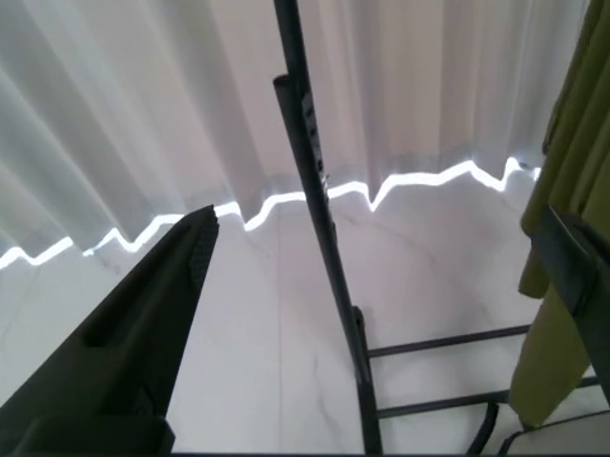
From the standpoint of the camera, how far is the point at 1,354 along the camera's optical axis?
1.191 meters

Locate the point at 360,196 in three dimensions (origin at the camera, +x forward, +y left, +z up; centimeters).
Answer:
(131.0, -17.8, 10.2)

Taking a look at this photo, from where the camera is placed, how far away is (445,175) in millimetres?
1295

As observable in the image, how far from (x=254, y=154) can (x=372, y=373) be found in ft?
2.343

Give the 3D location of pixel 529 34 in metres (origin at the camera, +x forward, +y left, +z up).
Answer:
(0.997, -0.568, 0.493)

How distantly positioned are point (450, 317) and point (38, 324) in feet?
3.725

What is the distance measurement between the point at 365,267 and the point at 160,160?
67.1cm

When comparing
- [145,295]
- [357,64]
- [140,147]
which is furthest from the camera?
[140,147]

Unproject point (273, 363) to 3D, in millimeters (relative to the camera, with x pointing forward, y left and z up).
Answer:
(990, 72, -323)

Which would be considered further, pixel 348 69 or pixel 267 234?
pixel 267 234

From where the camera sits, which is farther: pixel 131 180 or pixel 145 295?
pixel 131 180

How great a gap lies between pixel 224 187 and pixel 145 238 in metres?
0.314

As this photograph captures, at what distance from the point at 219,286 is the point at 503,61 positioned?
0.985 m

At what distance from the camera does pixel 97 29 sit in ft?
3.212

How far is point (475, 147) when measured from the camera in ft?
4.121

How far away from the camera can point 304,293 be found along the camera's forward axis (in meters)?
1.112

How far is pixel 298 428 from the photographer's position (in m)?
0.882

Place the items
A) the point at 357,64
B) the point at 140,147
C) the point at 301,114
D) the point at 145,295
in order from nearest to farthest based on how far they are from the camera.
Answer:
the point at 145,295, the point at 301,114, the point at 357,64, the point at 140,147

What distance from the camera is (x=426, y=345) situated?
3.073ft

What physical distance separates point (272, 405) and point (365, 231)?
1.813 feet

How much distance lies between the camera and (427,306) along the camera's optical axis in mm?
1014

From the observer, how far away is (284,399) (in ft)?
3.044

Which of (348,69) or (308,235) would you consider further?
(308,235)
